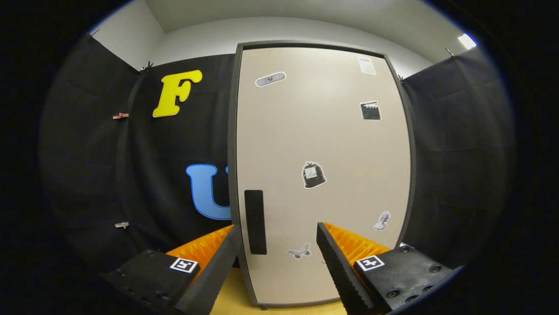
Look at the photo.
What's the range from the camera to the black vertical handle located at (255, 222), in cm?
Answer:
Close to 26.4cm.
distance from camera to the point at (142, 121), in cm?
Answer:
Depth: 70.2cm.
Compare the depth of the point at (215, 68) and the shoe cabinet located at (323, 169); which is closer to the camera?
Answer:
The shoe cabinet located at (323, 169).
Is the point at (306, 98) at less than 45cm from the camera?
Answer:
Yes.
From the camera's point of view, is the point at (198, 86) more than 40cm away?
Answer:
Yes.
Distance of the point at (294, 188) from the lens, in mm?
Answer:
Close to 267mm.
